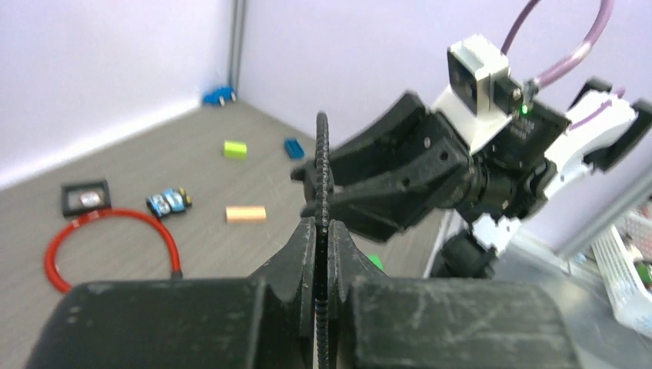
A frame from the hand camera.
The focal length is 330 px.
From the look of it, the spot at x=592, y=229 is 74.5cm from the camera.
Compared with the spot at x=437, y=103, the spot at x=287, y=213 is farther from the lens by 41.9cm.
Along the camera's viewing axis, the spot at x=321, y=209 is 13.3cm out.
The estimated depth of the spot at x=198, y=260 from the camera is 55.9cm.
The front-to-back separation from the spot at x=281, y=272 back to the spot at x=621, y=325 is 60.2cm.
